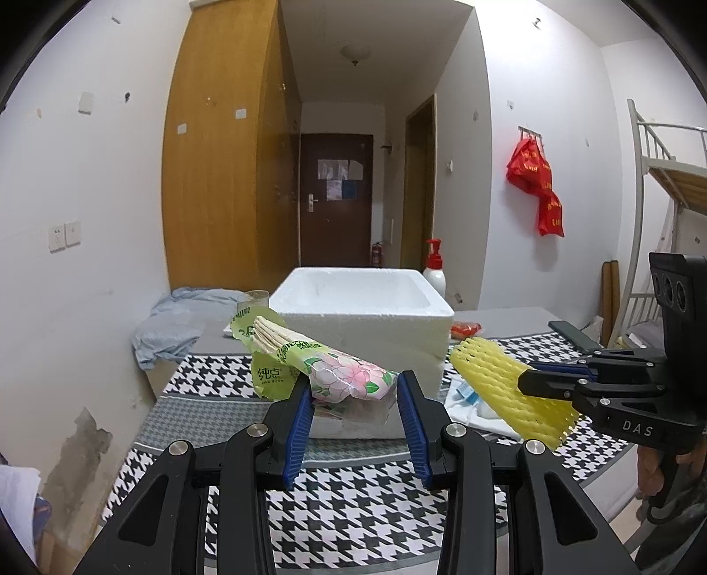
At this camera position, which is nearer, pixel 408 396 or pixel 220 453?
pixel 220 453

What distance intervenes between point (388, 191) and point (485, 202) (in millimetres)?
2289

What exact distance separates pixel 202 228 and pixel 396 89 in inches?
117.46

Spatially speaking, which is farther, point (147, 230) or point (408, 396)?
point (147, 230)

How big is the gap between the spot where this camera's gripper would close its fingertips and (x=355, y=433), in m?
0.188

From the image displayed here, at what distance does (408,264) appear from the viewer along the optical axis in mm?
3002

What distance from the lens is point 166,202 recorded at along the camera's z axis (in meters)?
1.171

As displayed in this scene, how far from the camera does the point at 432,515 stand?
0.194 m

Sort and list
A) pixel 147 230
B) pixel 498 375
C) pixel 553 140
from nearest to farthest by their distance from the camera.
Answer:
pixel 498 375 < pixel 147 230 < pixel 553 140

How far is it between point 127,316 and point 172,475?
1323 mm

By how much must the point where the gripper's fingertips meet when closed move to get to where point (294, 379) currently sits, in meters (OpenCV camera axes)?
(-0.028, -0.002, -0.010)

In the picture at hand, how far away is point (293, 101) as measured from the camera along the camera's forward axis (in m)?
2.251

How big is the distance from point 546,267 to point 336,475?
185.4 centimetres

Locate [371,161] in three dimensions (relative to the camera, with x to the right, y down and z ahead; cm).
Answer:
(23.6, -209.6, 350.2)

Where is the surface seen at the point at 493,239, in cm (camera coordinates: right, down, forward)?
(79.0, -39.2, 137.6)

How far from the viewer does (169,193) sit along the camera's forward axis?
115.7 cm

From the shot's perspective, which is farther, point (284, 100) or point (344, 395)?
point (284, 100)

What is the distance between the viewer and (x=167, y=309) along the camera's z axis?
1187 millimetres

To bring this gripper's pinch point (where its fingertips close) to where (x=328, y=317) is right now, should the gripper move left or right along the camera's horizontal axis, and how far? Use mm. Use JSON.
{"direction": "left", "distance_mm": 23}

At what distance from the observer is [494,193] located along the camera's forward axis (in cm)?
127.6

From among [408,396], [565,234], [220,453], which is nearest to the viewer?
[220,453]

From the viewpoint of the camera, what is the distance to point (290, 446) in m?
0.074

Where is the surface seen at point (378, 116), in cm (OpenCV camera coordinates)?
(33.0, -278.6, 324.6)

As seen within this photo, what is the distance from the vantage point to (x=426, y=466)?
6.8cm

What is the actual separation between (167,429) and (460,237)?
1.820 metres

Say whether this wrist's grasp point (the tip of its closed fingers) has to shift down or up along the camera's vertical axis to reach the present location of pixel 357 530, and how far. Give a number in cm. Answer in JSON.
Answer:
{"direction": "down", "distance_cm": 16.3}

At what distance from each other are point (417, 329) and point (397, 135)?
3.373m
